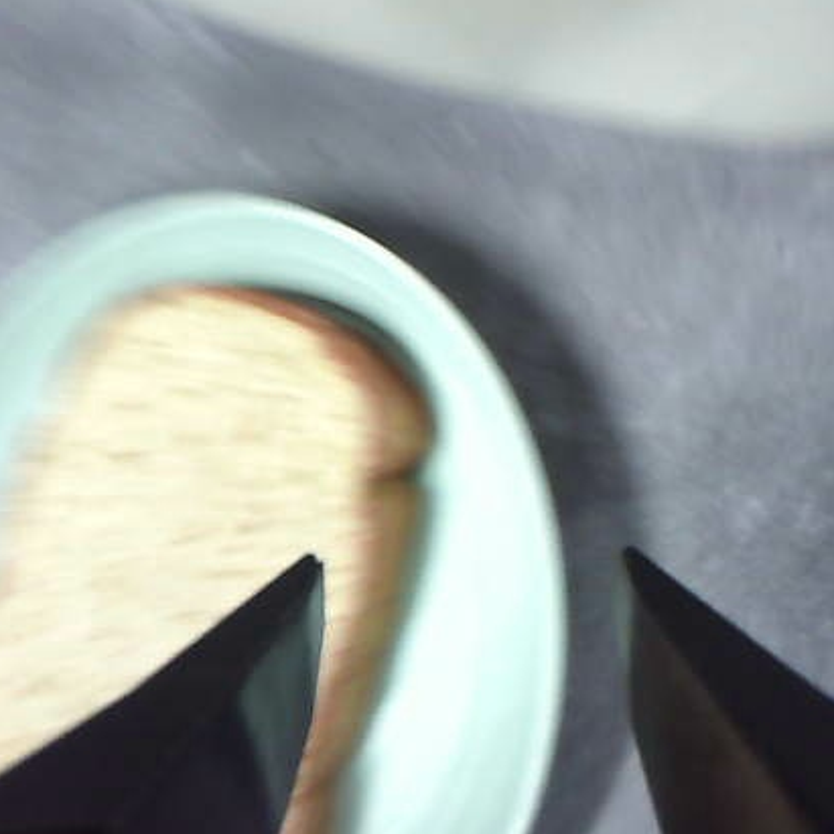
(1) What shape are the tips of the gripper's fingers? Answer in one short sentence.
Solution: They taper to narrow points.
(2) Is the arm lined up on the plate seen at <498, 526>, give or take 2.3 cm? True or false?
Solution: False.
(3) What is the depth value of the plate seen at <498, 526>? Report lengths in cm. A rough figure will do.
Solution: 20
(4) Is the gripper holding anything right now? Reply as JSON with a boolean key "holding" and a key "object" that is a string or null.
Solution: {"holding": false, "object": null}
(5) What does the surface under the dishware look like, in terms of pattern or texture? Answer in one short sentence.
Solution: It is a mottled grey surface with faint lighter flecks and streaks.
